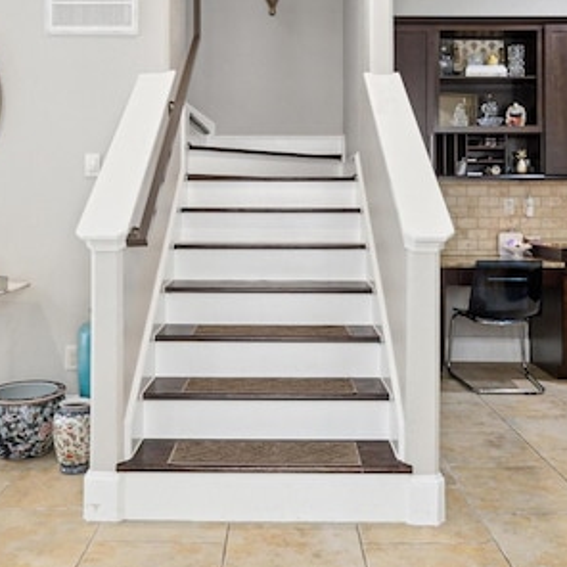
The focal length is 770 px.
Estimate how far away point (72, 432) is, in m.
3.148
